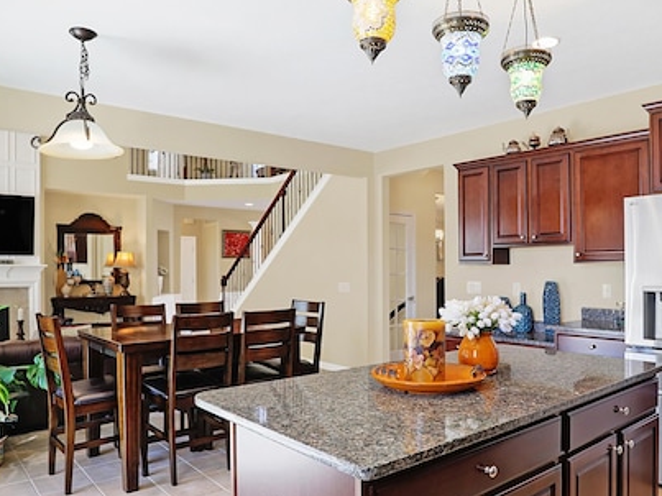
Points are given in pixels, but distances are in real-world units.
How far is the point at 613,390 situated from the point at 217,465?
8.87 feet

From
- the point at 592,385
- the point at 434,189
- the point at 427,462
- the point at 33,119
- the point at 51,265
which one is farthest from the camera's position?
the point at 51,265

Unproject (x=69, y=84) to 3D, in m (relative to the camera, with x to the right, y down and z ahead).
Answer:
(-1.92, -1.20, 4.19)

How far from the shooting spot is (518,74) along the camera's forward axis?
2.35 meters

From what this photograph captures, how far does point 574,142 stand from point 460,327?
288cm

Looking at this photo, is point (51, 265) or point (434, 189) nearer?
point (434, 189)

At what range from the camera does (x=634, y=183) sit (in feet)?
12.6

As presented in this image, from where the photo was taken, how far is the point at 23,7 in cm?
303

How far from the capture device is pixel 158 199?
9.95 metres

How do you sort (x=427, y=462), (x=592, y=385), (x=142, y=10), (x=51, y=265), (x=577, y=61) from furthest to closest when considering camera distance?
(x=51, y=265) → (x=577, y=61) → (x=142, y=10) → (x=592, y=385) → (x=427, y=462)

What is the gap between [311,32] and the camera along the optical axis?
129 inches

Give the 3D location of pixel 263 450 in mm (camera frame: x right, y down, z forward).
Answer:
(-194, 592, 1572)

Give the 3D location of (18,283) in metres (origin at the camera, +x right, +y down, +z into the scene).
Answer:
(-4.08, 0.48, 7.32)

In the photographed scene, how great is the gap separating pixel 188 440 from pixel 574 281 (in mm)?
3330

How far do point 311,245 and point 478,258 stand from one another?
2.85 m

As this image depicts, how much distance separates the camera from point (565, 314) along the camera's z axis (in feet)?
15.1

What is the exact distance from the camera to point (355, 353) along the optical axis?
6.52 metres

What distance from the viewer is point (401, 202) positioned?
703cm

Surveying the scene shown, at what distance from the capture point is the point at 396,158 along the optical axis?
20.3 ft

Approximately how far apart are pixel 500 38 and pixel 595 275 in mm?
2159

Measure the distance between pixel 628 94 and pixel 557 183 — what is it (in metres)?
0.85

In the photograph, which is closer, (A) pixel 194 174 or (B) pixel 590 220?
(B) pixel 590 220

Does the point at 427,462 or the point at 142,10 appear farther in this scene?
the point at 142,10
